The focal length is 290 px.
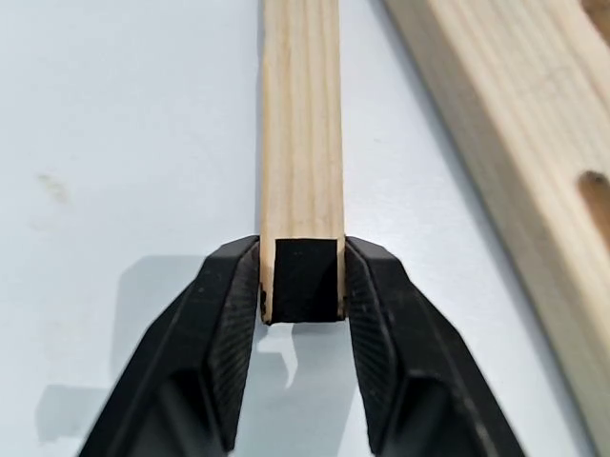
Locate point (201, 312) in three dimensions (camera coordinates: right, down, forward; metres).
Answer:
(-0.022, 0.016, 0.062)

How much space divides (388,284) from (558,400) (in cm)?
9.4

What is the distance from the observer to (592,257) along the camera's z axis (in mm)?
93

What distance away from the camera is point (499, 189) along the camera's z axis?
10.8 cm

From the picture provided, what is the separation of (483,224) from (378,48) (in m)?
0.087

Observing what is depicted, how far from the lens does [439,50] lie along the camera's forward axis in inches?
4.46

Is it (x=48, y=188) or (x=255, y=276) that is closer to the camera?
(x=255, y=276)

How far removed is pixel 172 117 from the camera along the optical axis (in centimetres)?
11.5

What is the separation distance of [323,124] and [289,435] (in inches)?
4.22

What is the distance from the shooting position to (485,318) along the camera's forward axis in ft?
0.355

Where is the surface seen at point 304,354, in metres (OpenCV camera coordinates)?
(0.001, 0.042, 0.102)

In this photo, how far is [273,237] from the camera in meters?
0.094

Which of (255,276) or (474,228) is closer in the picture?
(255,276)

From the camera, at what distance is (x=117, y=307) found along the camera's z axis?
0.337ft

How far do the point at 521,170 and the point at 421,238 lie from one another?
39 mm

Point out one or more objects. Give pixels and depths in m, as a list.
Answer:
- long leg [515, 170]: 0.100 m
- short crossbar [302, 124]: 0.103 m

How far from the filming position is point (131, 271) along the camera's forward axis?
105 mm
